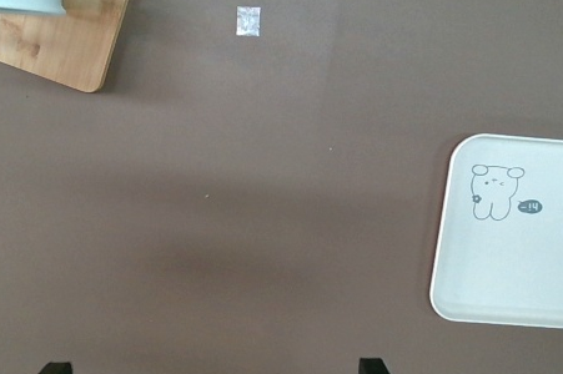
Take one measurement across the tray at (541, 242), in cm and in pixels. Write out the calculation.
Physical size ≈ 22.1 cm
Opposite edges: (536, 326), (549, 139)
Size in the image = √((549 - 536)² + (326 - 139)²) = 187 px
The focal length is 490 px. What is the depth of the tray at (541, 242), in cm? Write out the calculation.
Distance = focal length · physical size / size in the image = 490 · 22.1 / 187 = 57.9 cm
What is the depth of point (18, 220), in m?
0.549
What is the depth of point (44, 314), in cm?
57.0
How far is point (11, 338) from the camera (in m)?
0.576
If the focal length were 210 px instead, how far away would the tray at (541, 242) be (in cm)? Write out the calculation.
Distance = focal length · physical size / size in the image = 210 · 22.1 / 187 = 24.8 cm
